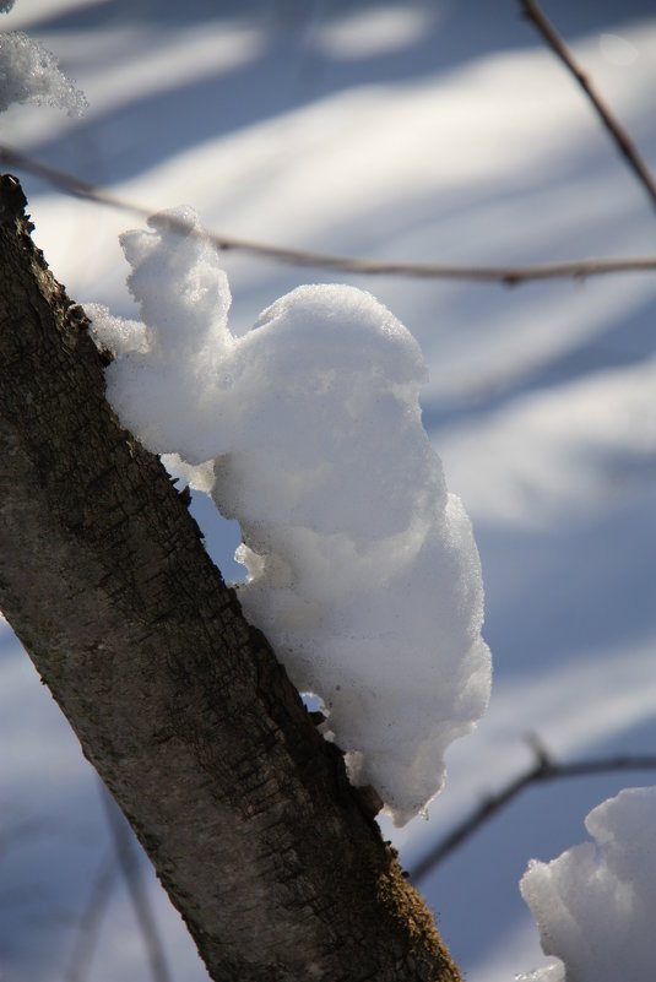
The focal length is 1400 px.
How long is the snow clump at column 316, row 494, as best you can tell?
a: 14 inches
b: 9 inches
b

